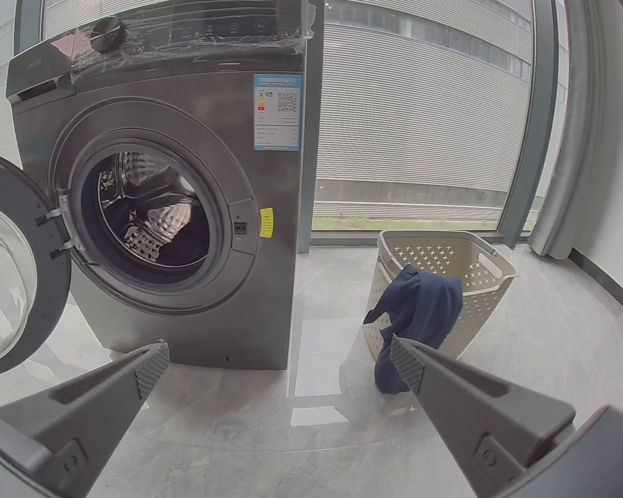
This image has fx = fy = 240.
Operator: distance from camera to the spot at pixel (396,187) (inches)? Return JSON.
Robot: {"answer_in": 50}
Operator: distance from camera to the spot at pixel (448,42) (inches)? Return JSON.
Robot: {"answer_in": 35}
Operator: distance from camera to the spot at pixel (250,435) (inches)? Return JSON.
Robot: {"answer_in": 19}
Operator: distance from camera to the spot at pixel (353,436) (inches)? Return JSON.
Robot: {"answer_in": 20}
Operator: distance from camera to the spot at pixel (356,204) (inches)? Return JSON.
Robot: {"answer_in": 51}
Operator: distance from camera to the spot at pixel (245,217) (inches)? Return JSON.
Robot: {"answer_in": 15}
